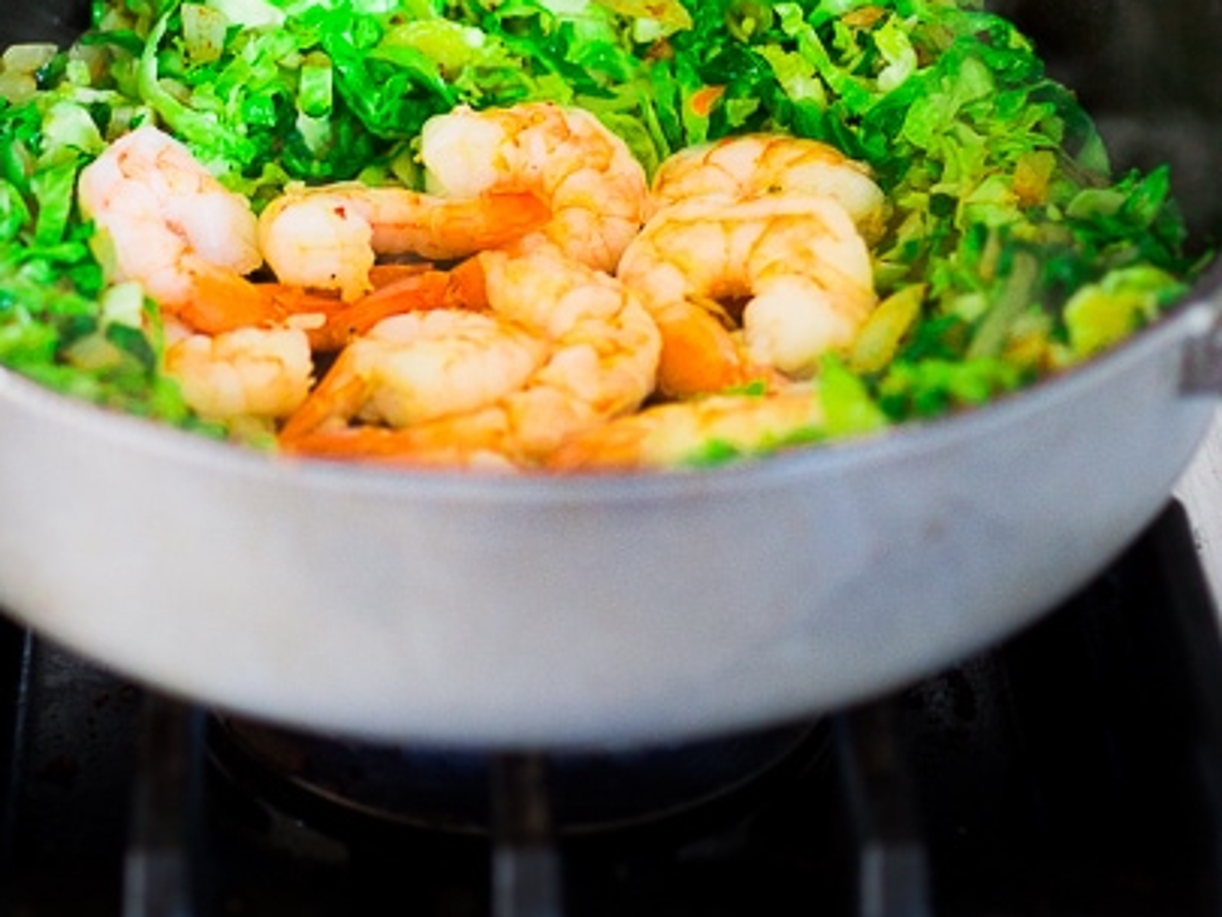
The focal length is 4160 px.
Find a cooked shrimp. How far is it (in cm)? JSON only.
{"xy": [490, 369], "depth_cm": 77.8}
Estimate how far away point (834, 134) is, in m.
0.881
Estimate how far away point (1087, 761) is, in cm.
81.1
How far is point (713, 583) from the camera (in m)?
0.707
